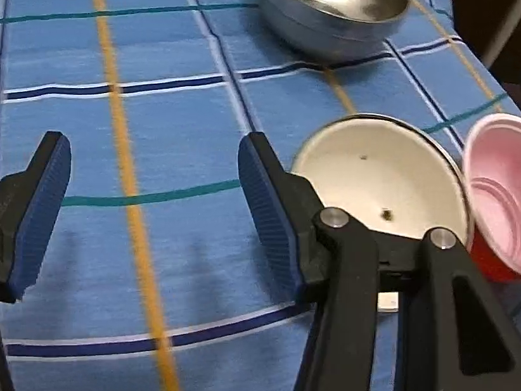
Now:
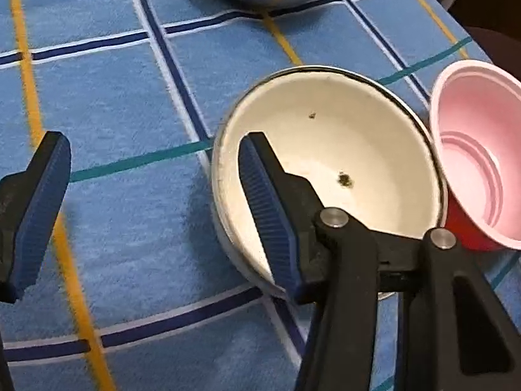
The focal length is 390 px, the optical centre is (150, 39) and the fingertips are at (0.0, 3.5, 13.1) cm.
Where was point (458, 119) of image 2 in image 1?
[490, 168]
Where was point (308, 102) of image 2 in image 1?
[360, 146]
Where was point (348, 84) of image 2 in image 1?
[396, 131]
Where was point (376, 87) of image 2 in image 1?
[419, 134]
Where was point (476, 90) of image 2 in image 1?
[507, 141]
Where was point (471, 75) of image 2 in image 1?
[503, 127]
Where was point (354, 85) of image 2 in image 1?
[400, 131]
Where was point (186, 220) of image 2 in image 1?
[252, 240]
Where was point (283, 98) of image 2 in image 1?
[339, 141]
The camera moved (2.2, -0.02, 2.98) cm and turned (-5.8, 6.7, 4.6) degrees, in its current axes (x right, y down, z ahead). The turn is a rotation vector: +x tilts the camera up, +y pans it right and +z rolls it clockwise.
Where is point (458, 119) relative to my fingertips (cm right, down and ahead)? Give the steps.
Match in image 1: (490, 168)
Lens distortion: too large to triangulate
Estimated depth: about 18.2 cm
Right of the camera: about 19.0 cm
Down from the camera: about 5.0 cm
From the fingertips = (right, down, depth) - fingertips = (19.0, 5.0, 18.2) - (0.0, 3.5, 13.1) = (19.0, 1.5, 5.1) cm
Is that point where the fingertips would close? no
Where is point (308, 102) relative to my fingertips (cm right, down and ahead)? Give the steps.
Match in image 1: (360, 146)
Lens distortion: too large to triangulate
Estimated depth: about 17.5 cm
Right of the camera: about 7.6 cm
Down from the camera: about 3.1 cm
From the fingertips = (right, down, depth) - fingertips = (7.6, 3.1, 17.5) - (0.0, 3.5, 13.1) = (7.6, -0.4, 4.4) cm
Is that point where the fingertips would close? no
